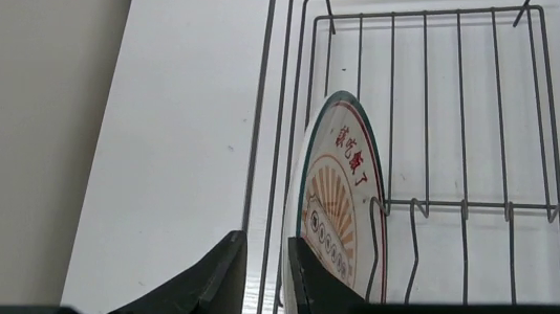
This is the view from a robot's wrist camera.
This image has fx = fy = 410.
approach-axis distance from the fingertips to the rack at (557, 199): 13.8 centimeters
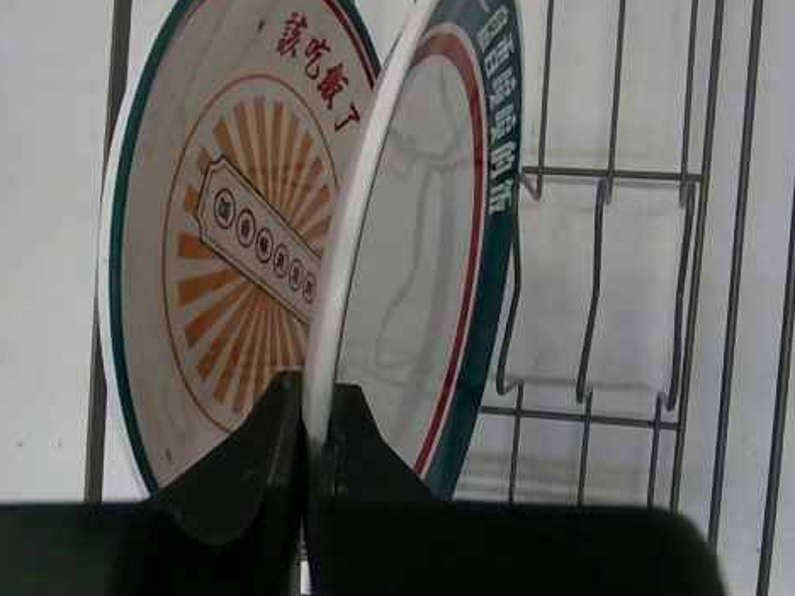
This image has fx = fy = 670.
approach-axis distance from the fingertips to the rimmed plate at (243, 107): 10.3 centimeters
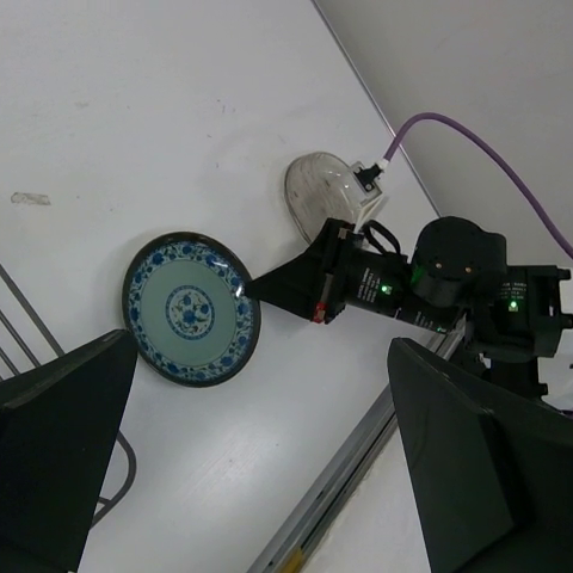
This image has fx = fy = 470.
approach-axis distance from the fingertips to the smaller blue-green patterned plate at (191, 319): 18.7 centimeters
